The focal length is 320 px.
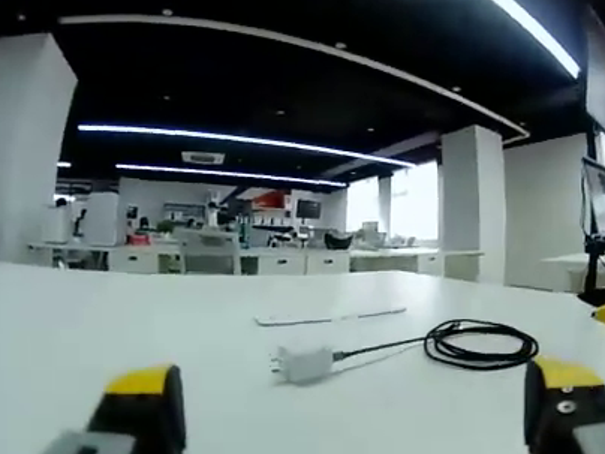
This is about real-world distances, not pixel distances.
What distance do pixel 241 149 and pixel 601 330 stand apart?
226.94 inches

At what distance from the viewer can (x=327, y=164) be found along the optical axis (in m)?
6.174

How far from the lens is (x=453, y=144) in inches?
173.89

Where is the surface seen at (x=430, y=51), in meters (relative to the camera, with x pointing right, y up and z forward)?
(1.222, 1.765, 2.615)

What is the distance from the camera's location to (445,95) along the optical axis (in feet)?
10.962

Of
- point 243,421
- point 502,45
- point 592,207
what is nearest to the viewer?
point 243,421

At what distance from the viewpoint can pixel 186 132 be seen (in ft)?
15.258

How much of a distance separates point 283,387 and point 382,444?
0.398 feet

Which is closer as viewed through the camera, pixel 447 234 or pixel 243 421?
pixel 243 421

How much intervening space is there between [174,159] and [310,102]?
3261 mm

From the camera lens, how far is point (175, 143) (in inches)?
204.41

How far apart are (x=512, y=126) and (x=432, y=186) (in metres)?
1.936

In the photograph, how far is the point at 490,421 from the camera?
0.177 meters

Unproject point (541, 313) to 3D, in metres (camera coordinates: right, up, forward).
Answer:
(0.436, -0.167, 0.447)

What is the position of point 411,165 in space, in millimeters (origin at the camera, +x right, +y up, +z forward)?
(2066, 1188, 5733)

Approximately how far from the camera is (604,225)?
562 millimetres

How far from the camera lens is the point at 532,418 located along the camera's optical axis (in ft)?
0.215

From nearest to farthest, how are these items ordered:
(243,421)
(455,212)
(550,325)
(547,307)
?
(243,421) → (550,325) → (547,307) → (455,212)

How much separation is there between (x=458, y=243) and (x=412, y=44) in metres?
2.911

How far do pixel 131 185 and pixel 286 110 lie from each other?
4101 millimetres

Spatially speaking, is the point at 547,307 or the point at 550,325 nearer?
the point at 550,325

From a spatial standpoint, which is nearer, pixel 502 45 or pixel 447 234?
pixel 502 45

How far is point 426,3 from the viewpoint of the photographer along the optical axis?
196.4 cm
